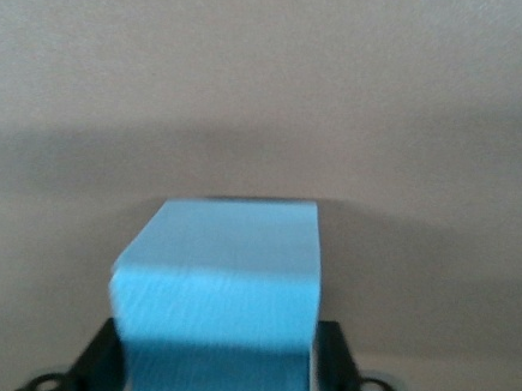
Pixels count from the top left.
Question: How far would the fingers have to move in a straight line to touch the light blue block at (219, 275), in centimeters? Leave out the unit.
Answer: 4.9

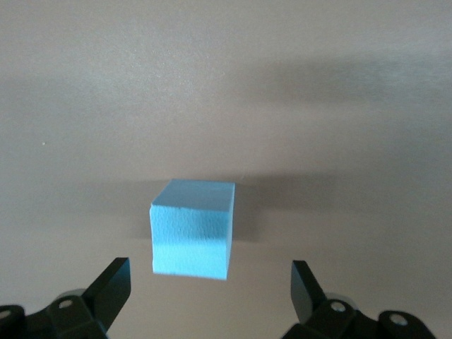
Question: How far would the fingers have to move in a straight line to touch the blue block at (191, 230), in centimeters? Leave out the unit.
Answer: 5.0

